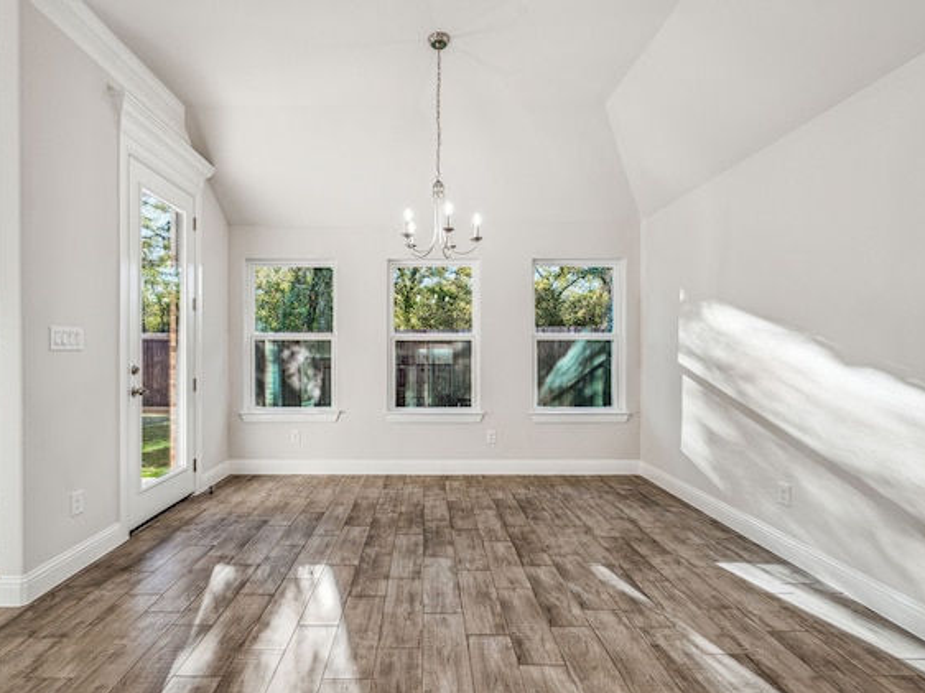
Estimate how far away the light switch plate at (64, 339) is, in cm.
252.2
